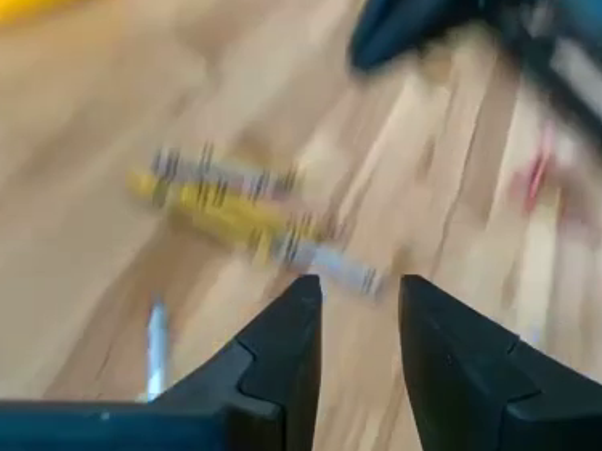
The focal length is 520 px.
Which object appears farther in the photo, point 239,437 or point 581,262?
point 581,262

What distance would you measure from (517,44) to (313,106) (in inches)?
14.95

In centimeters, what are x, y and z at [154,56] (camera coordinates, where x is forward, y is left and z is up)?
(33.9, 9.5, 11.0)

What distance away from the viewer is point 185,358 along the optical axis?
27.0 cm

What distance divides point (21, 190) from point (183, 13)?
0.18 m

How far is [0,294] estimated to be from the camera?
0.776 feet

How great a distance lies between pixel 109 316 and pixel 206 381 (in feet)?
0.70

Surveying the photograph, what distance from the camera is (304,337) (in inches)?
3.00

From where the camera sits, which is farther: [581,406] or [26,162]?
[26,162]

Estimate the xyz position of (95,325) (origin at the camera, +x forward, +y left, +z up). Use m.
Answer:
(0.254, 0.098, -0.048)

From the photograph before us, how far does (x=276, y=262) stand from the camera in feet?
1.07

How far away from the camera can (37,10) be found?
306mm

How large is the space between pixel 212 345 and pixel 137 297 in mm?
47

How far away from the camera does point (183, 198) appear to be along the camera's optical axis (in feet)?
1.00

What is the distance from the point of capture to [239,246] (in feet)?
1.03

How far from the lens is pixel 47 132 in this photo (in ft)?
0.92

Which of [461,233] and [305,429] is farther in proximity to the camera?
[461,233]

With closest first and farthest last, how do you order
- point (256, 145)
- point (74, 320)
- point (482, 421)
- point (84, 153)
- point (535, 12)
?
point (482, 421)
point (535, 12)
point (74, 320)
point (84, 153)
point (256, 145)

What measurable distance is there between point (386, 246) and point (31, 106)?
246 millimetres

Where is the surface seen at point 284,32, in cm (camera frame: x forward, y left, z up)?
(42.3, 1.3, 15.8)

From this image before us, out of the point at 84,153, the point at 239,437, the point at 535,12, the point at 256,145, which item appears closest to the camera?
the point at 239,437

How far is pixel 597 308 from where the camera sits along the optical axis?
518mm

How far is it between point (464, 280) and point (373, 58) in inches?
9.66
